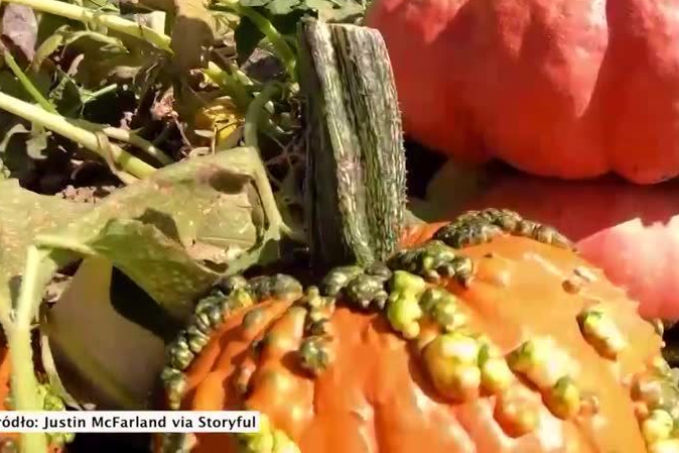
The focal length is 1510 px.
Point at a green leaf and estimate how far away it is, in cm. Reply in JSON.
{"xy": [181, 226], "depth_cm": 86.0}
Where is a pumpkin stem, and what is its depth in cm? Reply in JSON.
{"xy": [350, 145], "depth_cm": 86.9}
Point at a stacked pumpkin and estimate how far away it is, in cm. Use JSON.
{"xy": [614, 40], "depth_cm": 96.6}
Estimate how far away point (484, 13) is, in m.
0.983
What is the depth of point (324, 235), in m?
0.869
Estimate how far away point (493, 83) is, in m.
0.969
